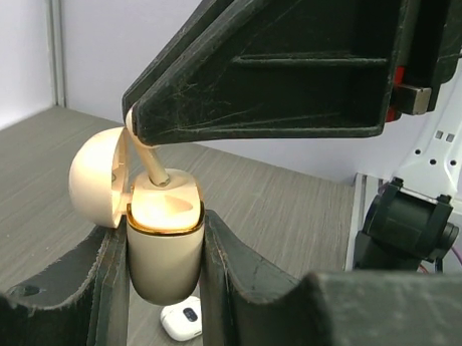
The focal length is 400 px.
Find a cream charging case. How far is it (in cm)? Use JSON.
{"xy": [165, 216], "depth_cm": 11.1}
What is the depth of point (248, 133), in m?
0.129
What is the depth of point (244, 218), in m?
0.626
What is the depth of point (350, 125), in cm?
13.0
